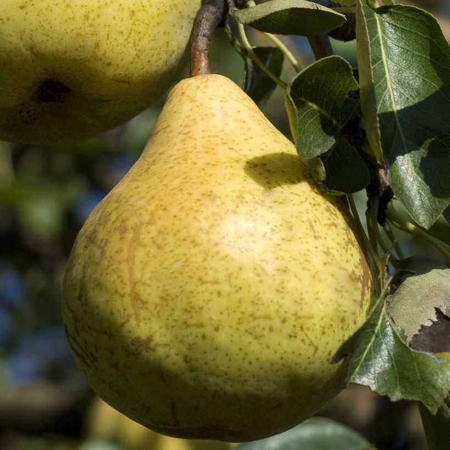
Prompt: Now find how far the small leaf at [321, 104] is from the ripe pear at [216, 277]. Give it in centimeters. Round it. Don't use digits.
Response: Six centimetres

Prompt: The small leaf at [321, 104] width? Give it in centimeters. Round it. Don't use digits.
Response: Two centimetres

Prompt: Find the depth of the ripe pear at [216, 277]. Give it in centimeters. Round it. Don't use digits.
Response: Thirty-two centimetres

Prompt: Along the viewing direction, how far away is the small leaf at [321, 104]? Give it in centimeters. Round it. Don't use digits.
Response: Thirty-five centimetres

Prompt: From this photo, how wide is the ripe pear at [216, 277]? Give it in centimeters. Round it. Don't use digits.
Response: Eight centimetres

